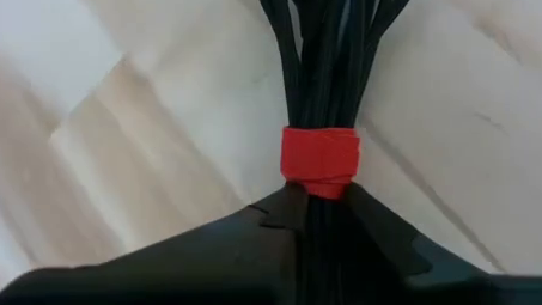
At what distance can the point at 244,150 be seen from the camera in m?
0.119

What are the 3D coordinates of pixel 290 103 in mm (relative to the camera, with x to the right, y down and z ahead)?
(5, -13, 103)

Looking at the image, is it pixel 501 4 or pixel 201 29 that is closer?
pixel 501 4

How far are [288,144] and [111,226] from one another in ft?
0.232

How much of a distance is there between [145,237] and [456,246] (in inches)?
3.68

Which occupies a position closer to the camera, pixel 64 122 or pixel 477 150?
pixel 477 150

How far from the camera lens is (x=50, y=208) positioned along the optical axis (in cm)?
13.8

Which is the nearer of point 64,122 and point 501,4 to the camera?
point 501,4

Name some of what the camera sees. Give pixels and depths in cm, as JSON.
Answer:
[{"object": "wooden table", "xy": [531, 97], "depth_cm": 9.8}]

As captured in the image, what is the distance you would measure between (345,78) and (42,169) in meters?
0.111

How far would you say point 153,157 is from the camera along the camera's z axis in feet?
0.419

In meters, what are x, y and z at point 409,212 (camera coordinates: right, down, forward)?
(0.038, 0.016, 0.106)

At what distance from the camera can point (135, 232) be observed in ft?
0.423

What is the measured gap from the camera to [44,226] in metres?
0.139

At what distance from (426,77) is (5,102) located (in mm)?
148

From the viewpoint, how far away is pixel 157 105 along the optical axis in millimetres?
128

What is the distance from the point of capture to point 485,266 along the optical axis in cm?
10.0

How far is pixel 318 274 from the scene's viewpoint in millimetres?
98
